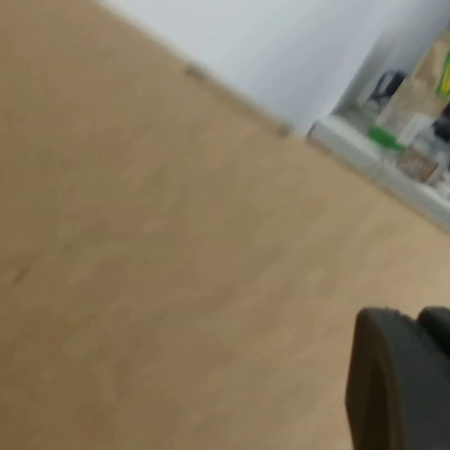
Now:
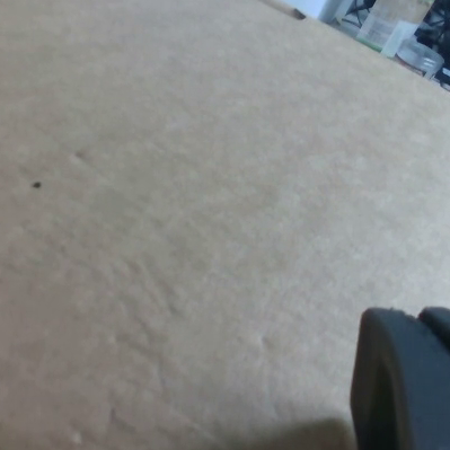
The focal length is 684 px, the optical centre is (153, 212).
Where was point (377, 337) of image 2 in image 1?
on the gripper
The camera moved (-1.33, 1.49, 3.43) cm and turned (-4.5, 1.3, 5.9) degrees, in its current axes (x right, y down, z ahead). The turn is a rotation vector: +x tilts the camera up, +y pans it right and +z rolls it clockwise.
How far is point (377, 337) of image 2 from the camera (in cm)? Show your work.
In image 1: it moves with the camera, so can't triangulate
Estimated depth ≈ 10.6 cm
